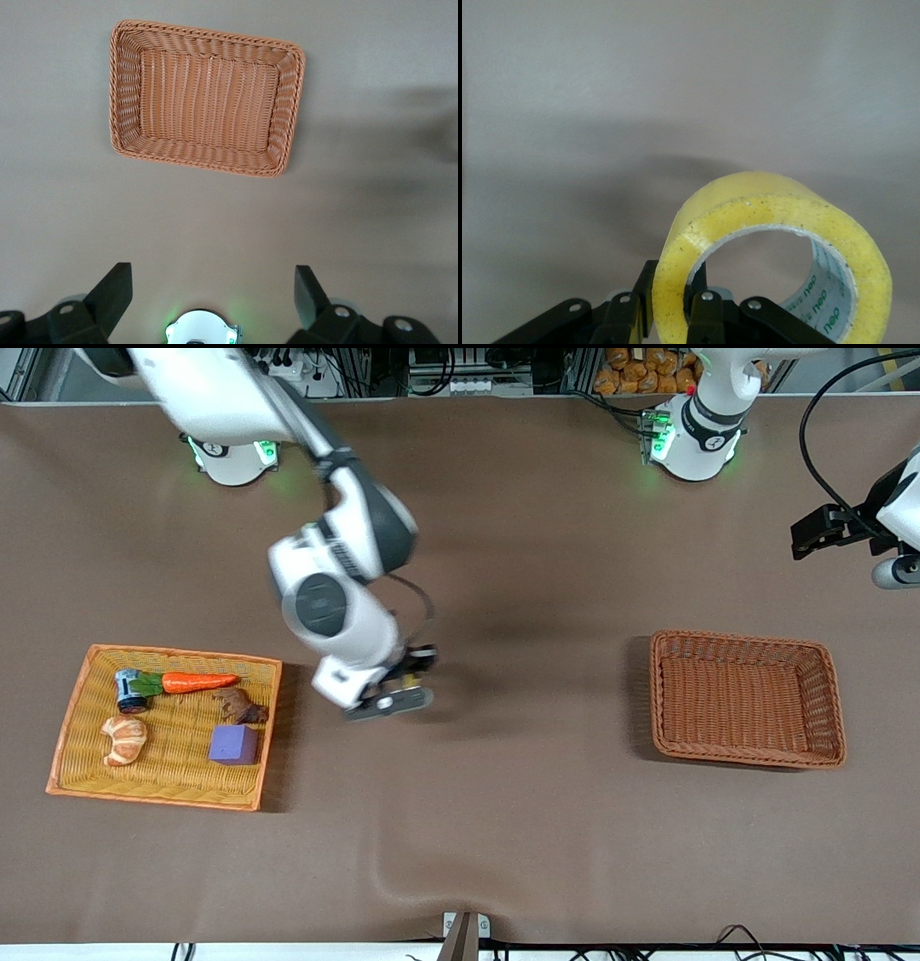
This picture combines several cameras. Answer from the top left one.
(1) Which of pixel (213, 318) and the empty brown wicker basket at (201, 153) is at the greater distance from the camera?
Solution: pixel (213, 318)
(2) How far would I have to move to get from the empty brown wicker basket at (201, 153) to pixel (140, 192) in a straight line?
Solution: about 18.0 centimetres
(3) Q: distance between pixel (213, 318) and pixel (409, 50)?
Solution: about 73.8 centimetres
(4) From where this photo was taken, how far away is pixel (7, 120)?
Solution: about 59.6 centimetres
(5) Estimate depth: pixel (140, 192).
Solution: about 63.0 centimetres
